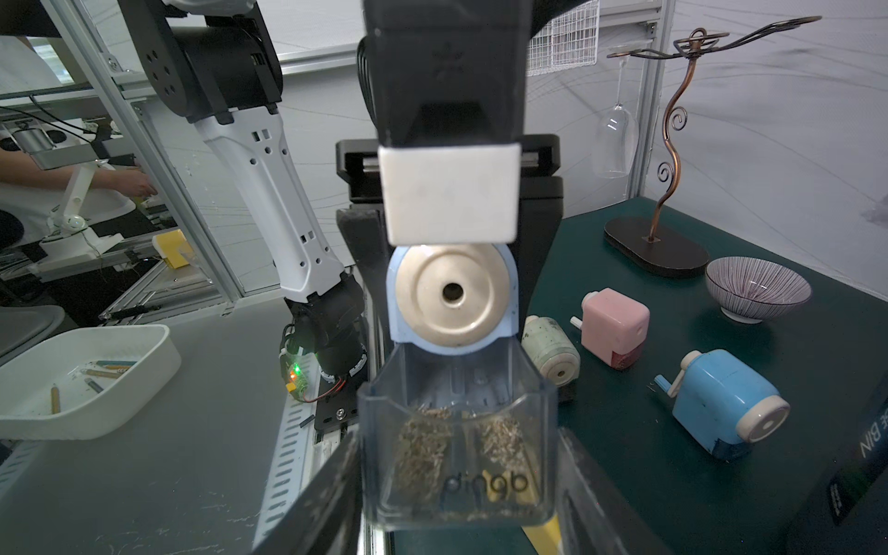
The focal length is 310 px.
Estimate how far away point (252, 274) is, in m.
0.689
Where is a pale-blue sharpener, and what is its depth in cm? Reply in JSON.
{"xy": [732, 409], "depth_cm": 29.4}
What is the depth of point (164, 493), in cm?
35.5
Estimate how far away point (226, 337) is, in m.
0.577
